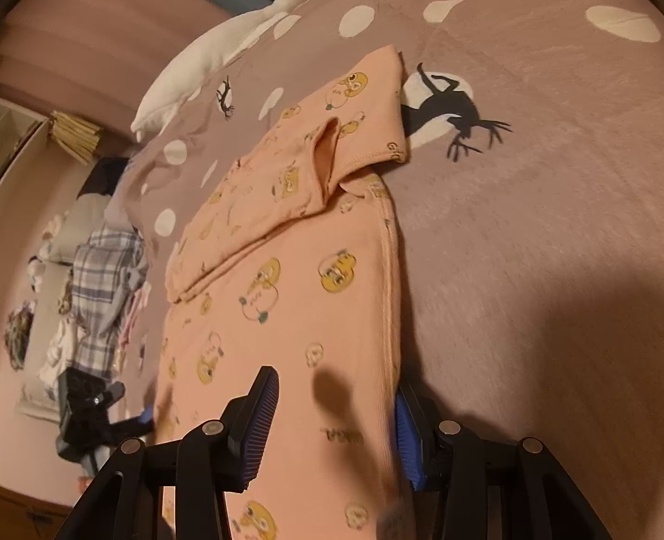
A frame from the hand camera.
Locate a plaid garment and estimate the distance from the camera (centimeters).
column 100, row 278, 81.6 cm
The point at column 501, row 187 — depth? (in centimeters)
roughly 10.3 cm
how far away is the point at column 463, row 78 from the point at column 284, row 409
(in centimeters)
roughly 22.3 cm
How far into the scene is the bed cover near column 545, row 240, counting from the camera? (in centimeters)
roughly 8.2 cm
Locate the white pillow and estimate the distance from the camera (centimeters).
column 204, row 67, 56.2 cm
